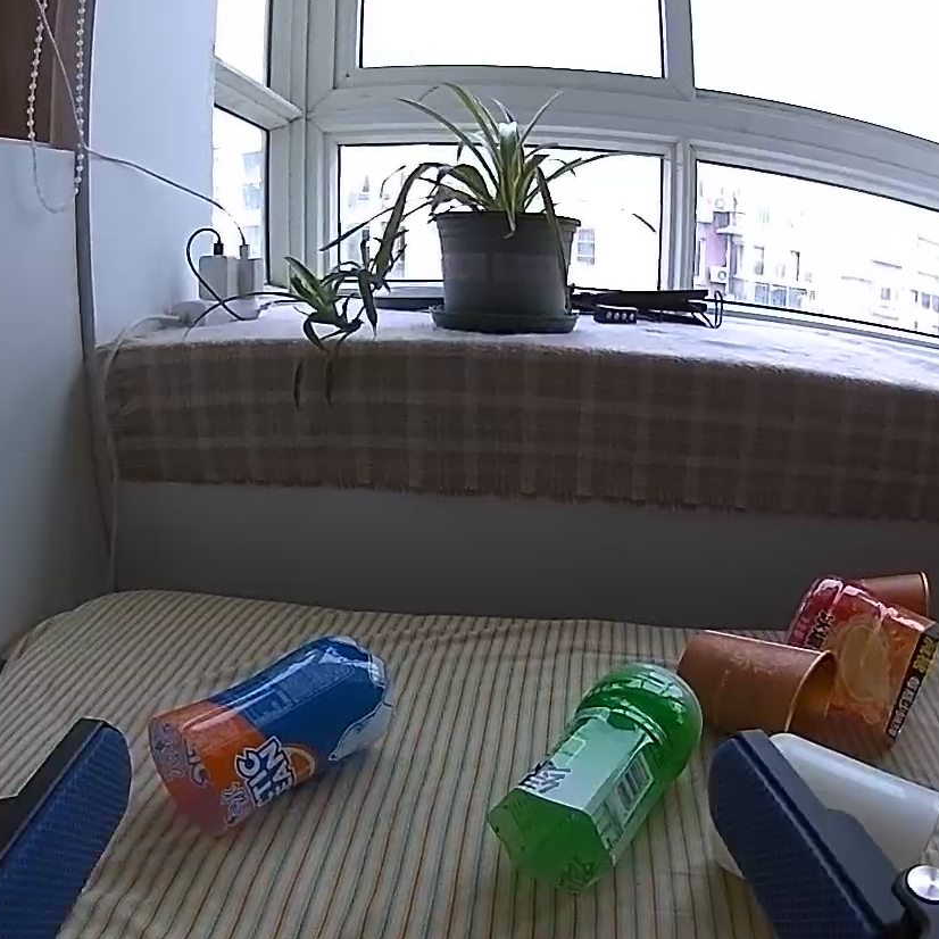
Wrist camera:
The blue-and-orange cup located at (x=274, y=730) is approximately 6 cm in width.
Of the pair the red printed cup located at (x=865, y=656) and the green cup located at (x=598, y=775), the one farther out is the red printed cup.
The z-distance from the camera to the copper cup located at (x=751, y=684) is 34 cm.
